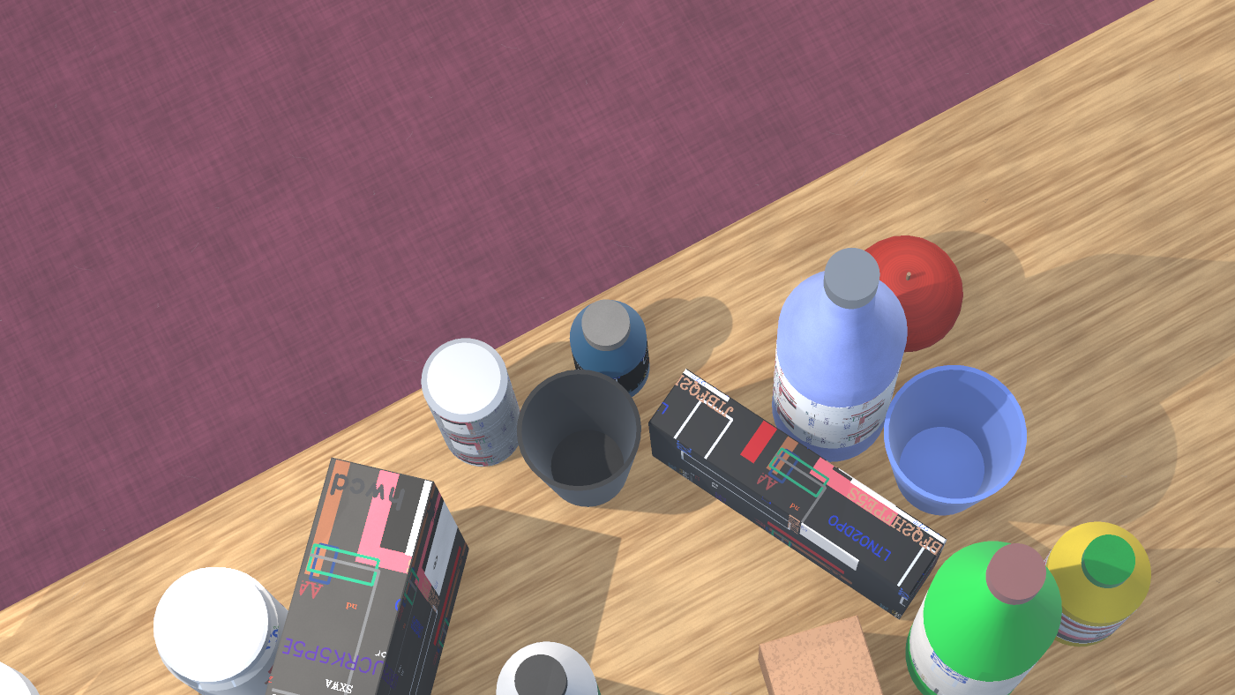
Query: Camera distance of the bottle located at (984,621)? Reply in plain English.
Result: Maybe 1.40 m.
Query: Along the viewing direction, how far away is the cup located at (954,438)? Reply in plain English.
Result: I'd say 1.66 m.
Query: whether point (870,401) is farther from the viewer than point (590,113)
Return a boolean.
Result: False
Query: depth of the can located at (472,401)
Reply in plain English.
Result: Around 1.54 m.
Query: Point (572,209) is less than 5.2 m from camera, true? Return a boolean.
Result: True
Query: If I drew a straight line from the bottle located at (984,621) to the can located at (472,401), how long would it be? Reply in plain English.
Result: Somewhere around 0.34 m.
Query: Camera distance of point (961,444)? Reply in plain English.
Result: Close to 1.66 m.
